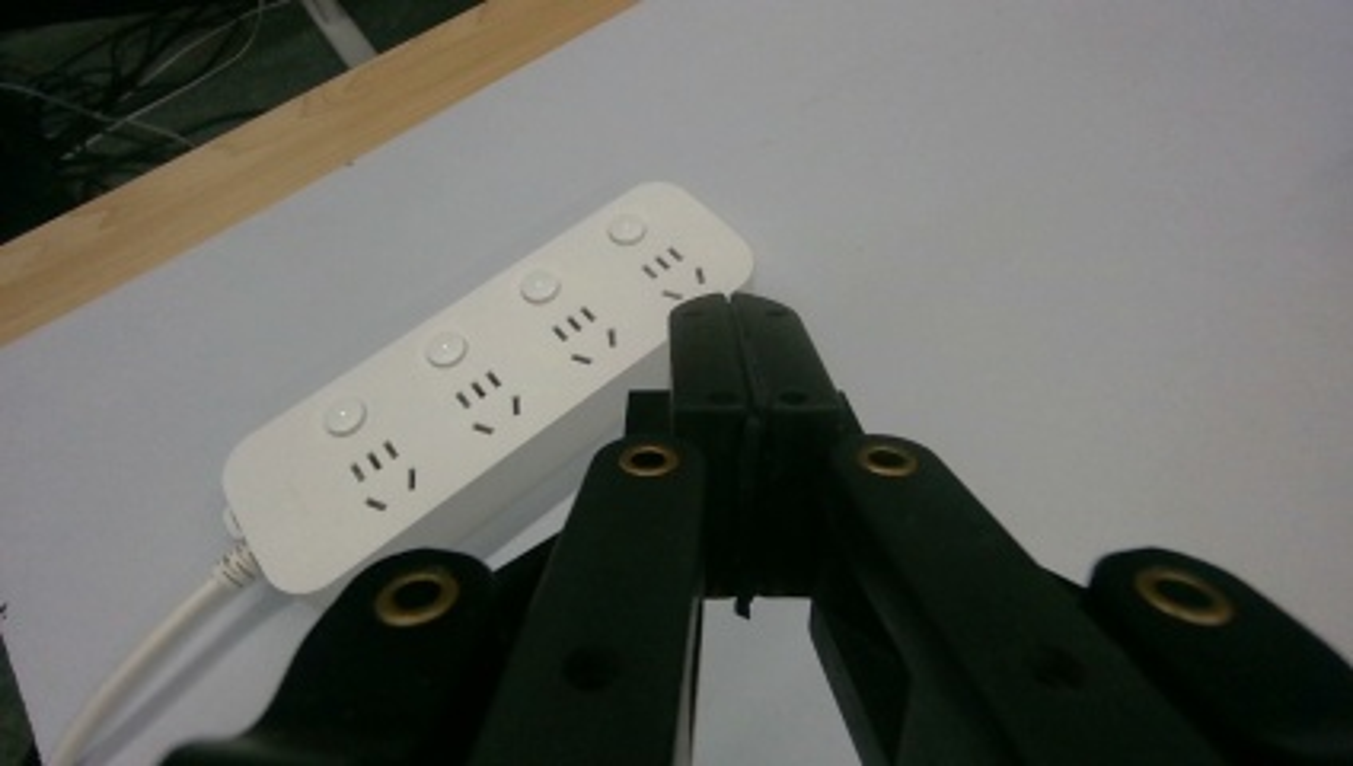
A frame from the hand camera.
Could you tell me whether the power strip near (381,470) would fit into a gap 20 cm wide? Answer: Yes
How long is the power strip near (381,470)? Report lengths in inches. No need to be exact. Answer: 8 in
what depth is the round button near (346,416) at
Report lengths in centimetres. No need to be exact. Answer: 24 cm
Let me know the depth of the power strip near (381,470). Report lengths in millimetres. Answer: 233 mm
